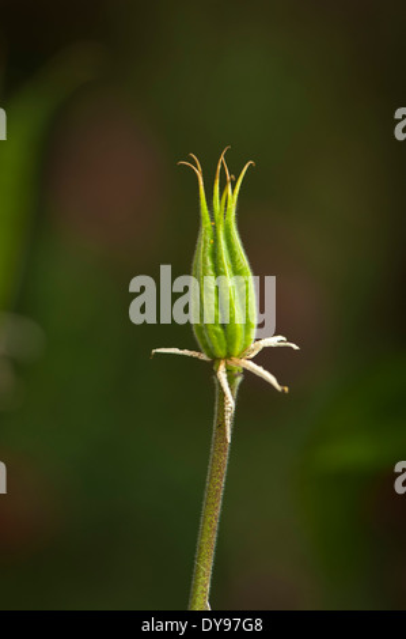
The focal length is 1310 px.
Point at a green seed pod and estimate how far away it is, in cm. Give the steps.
Pixel: (222, 275)
Edge pixels: (224, 150), (227, 356)
Apparent size = sqrt((227 - 224)^2 + (356 - 150)^2) = 206 px
Actual size ≈ 2.8 cm
Depth = focal length * actual size / apparent size = 1310 * 2.8 / 206 = 17.8 cm
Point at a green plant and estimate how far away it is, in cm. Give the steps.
Pixel: (222, 347)
Edge pixels: (209, 608), (222, 155)
Apparent size = sqrt((222 - 209)^2 + (608 - 155)^2) = 453 px
Actual size ≈ 6.2 cm
Depth = focal length * actual size / apparent size = 1310 * 6.2 / 453 = 17.9 cm
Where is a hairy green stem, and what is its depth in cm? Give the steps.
Pixel: (211, 499)
Edge pixels: (197, 608), (230, 371)
Apparent size = sqrt((230 - 197)^2 + (608 - 371)^2) = 239 px
Actual size ≈ 3.1 cm
Depth = focal length * actual size / apparent size = 1310 * 3.1 / 239 = 17.0 cm
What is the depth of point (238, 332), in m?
0.179
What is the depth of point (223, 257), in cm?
18.1
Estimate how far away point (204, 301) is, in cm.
17.9
